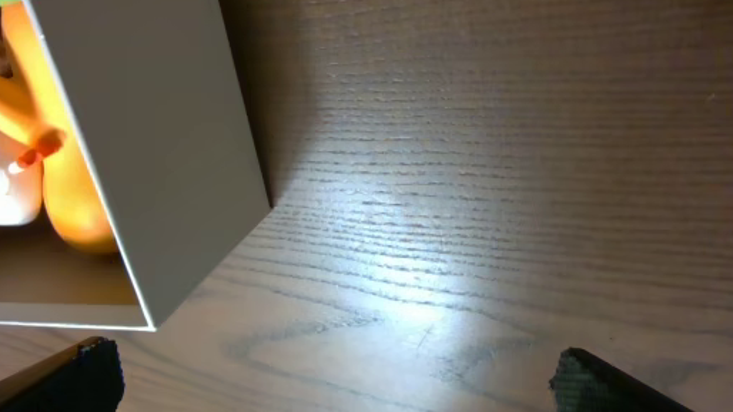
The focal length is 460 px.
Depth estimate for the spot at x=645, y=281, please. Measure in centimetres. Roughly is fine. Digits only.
22
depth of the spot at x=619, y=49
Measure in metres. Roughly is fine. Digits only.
0.18
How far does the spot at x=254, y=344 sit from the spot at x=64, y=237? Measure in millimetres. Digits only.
134
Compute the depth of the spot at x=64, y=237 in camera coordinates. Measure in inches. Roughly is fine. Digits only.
8
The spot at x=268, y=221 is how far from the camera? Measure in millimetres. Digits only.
254
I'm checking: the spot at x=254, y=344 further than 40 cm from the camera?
no
